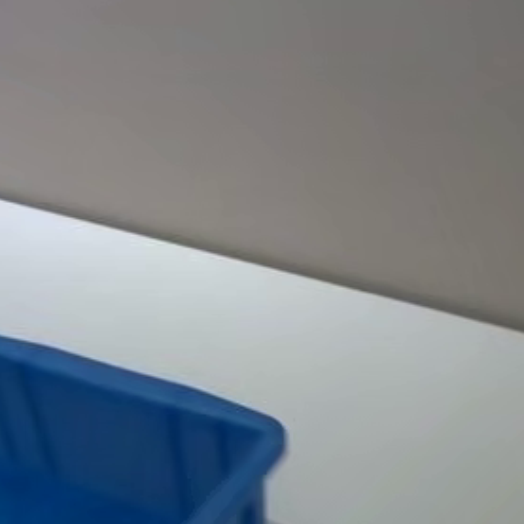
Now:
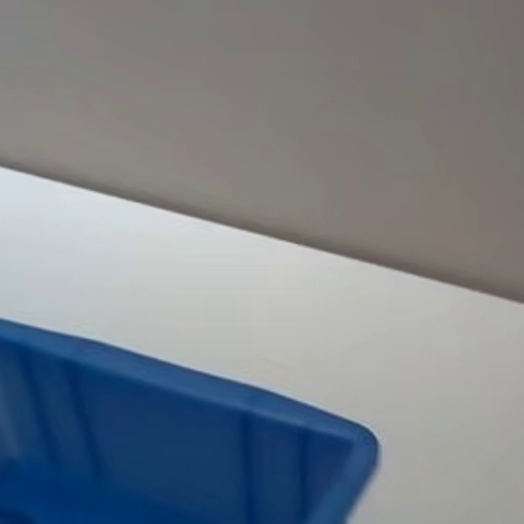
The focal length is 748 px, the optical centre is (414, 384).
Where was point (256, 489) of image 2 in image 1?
[185, 478]
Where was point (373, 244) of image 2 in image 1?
[330, 265]
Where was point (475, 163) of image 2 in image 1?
[418, 189]
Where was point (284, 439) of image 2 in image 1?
[205, 431]
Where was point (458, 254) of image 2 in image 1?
[408, 274]
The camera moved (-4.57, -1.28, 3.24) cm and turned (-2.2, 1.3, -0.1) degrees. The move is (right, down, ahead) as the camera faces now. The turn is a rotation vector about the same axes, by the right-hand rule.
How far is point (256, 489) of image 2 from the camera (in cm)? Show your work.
Match in image 1: (185, 478)
Lens distortion: small
Without the rotation = (185, 478) rotated by (2.2, -1.3, 0.1) degrees = (167, 449)
Disparity in x = 167 - 256 = -89 px
Pixels from centre = 167 - 414 = -247 px
Depth = (focal length * move right - pixels from centre * move ahead) / disparity = (748 * (-4.57) - (-247) * 3.24) / (-89) = (-3418.36 - (-800.28)) / (-89) = -2618.08 / (-89) = 29.4 cm
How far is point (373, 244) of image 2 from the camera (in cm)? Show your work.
Match in image 1: (330, 265)
Lens distortion: small
Without the rotation = (330, 265) rotated by (2.2, -1.3, 0.1) degrees = (312, 235)
Disparity in x = 312 - 373 = -61 px
Pixels from centre = 312 - 414 = -102 px
Depth = (focal length * move right - pixels from centre * move ahead) / disparity = (748 * (-4.57) - (-102) * 3.24) / (-61) = (-3418.36 - (-330.48)) / (-61) = -3087.88 / (-61) = 50.6 cm
